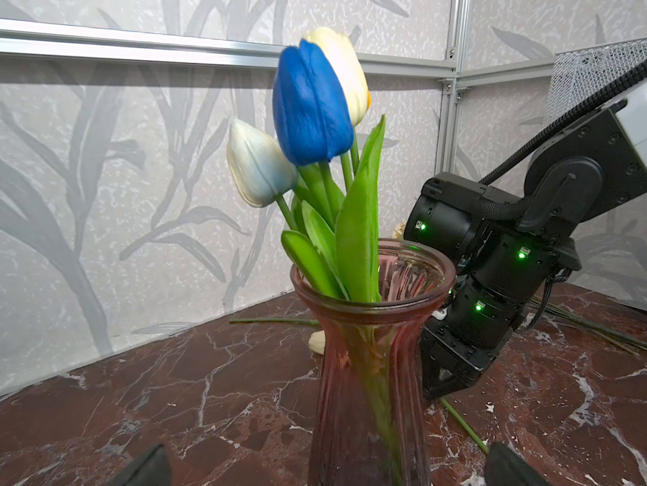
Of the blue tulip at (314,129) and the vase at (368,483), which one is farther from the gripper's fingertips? The vase.
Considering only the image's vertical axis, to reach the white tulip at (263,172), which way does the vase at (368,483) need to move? Up.
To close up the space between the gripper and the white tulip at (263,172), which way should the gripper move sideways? Left.
